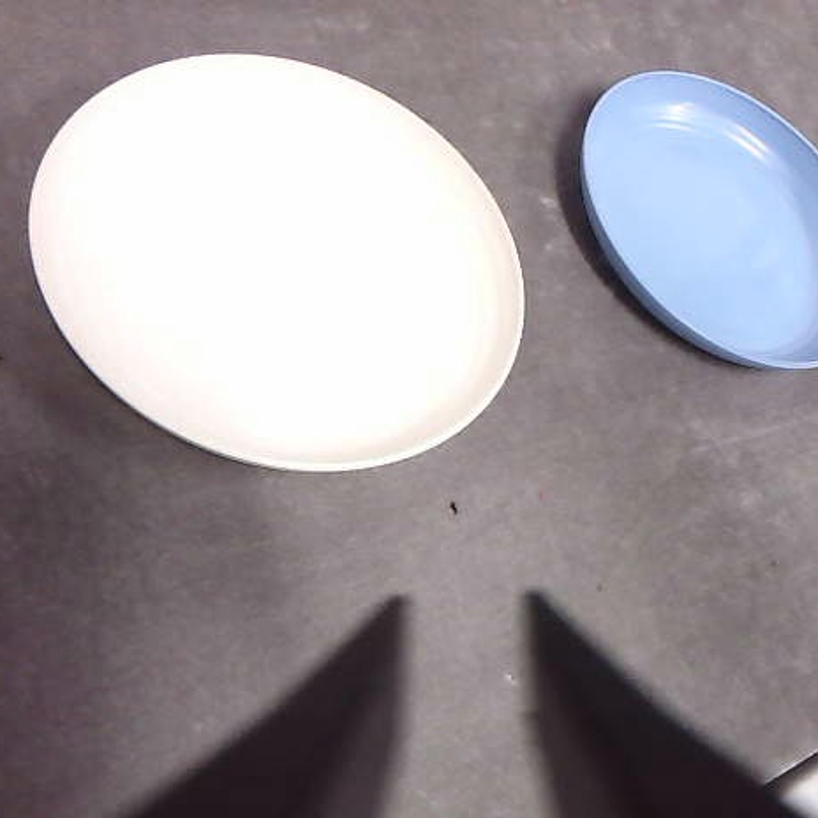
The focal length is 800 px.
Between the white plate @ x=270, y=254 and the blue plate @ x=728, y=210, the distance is 29 cm.
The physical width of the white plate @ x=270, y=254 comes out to 20 cm.
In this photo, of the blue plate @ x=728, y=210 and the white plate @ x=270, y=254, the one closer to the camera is the white plate.
